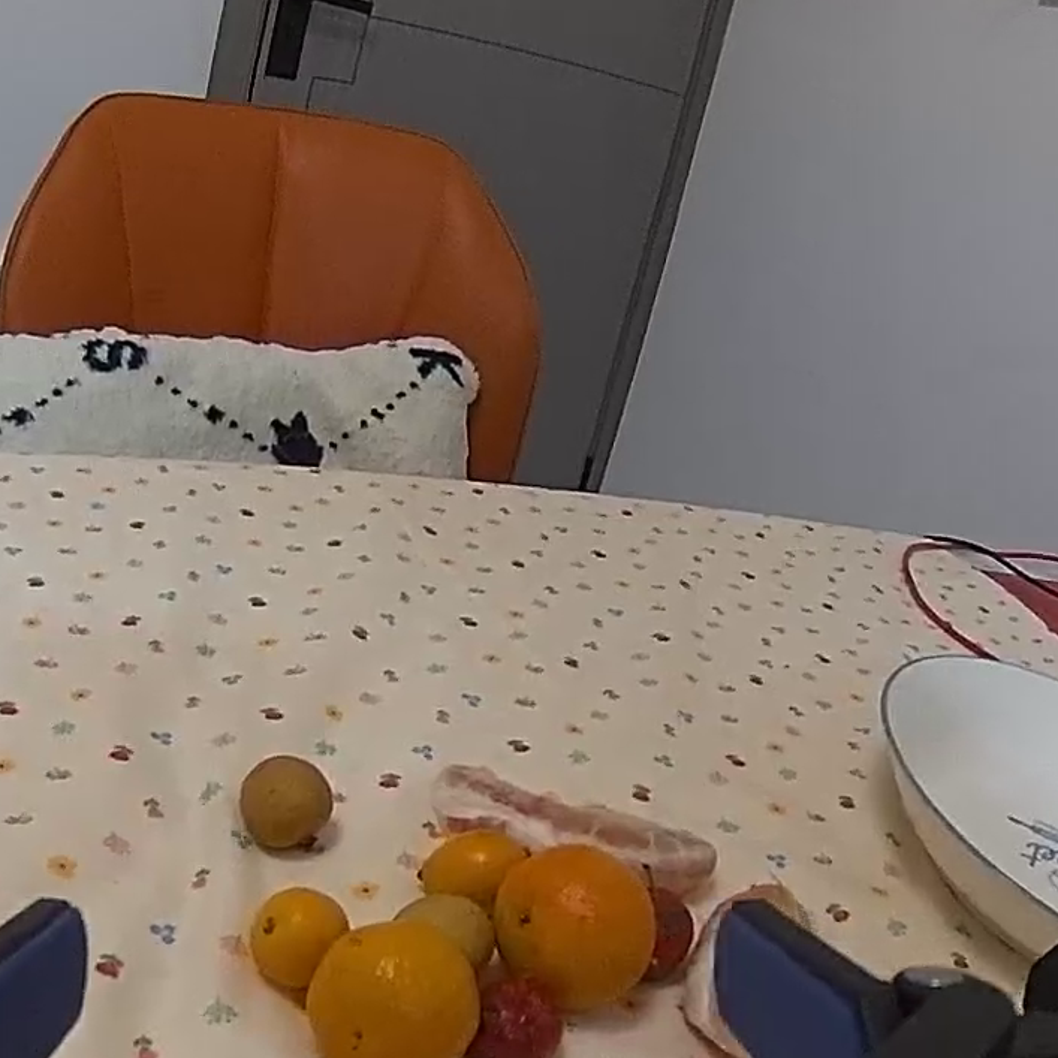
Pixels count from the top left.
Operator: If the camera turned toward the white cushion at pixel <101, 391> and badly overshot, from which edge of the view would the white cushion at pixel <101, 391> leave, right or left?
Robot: right
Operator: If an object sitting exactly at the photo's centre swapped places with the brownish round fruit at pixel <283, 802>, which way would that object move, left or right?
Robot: left
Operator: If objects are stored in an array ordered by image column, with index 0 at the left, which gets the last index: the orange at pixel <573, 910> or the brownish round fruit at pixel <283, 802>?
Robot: the orange
